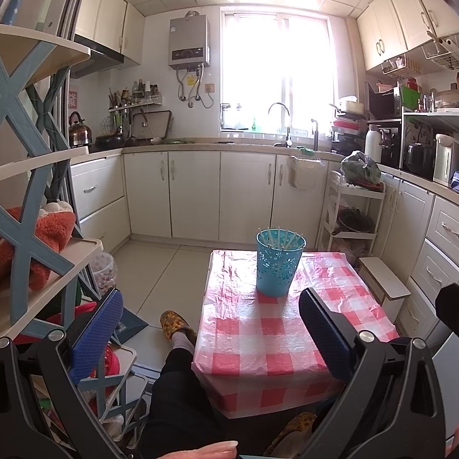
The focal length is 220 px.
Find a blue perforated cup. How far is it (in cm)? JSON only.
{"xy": [278, 264], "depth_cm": 53.5}
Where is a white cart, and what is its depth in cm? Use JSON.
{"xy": [362, 236], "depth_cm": 118.4}
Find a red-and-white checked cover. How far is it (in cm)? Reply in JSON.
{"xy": [282, 327], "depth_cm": 47.6}
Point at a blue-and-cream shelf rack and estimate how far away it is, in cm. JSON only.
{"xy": [33, 198], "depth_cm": 20.4}
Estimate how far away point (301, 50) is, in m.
1.459
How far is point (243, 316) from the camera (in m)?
0.519
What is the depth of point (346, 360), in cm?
6.1
